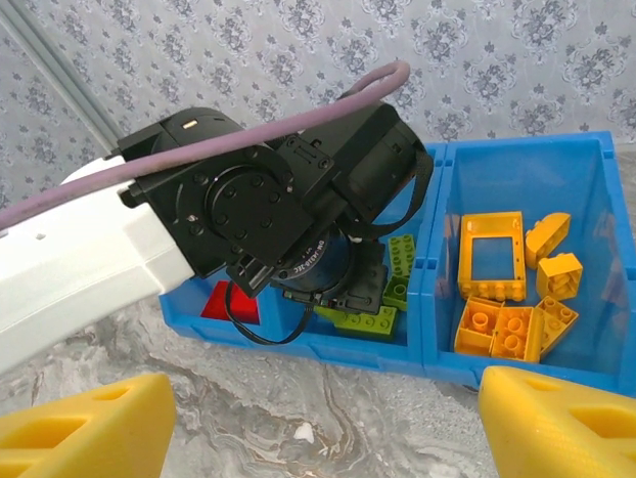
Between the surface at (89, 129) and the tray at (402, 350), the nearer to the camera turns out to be the tray at (402, 350).
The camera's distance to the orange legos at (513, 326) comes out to 14.0in.
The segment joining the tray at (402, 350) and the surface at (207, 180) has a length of 9.9in.
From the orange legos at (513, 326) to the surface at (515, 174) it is 6.7in.
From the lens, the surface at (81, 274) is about 6.7in away.
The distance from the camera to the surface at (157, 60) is 26.1in.
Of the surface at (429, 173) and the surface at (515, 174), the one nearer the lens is the surface at (429, 173).
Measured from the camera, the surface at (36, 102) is 27.6in away.
